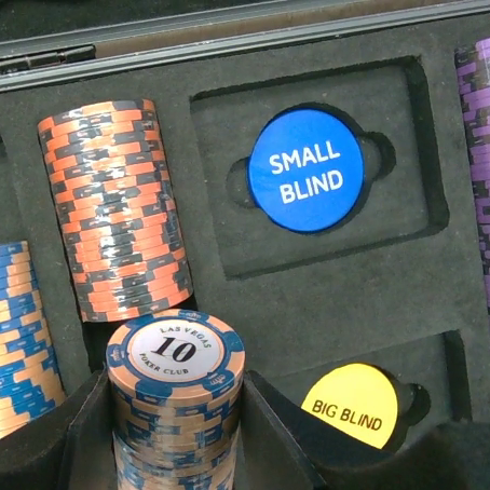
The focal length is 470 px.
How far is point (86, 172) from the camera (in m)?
0.143
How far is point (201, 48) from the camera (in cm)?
15.9
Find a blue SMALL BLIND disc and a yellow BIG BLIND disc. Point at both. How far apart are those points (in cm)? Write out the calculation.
Blue SMALL BLIND disc: at (305, 168), depth ≈ 18.7 cm
Yellow BIG BLIND disc: at (349, 406), depth ≈ 20.1 cm
Difference in the image plane ≈ 10.2 cm
Depth difference = 20.1 − 18.7 = 1.4 cm
Distance = √(difference in the image plane² + depth difference²) = √(10.2² + 1.4²) = 10.3 cm
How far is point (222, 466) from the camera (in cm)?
13.3
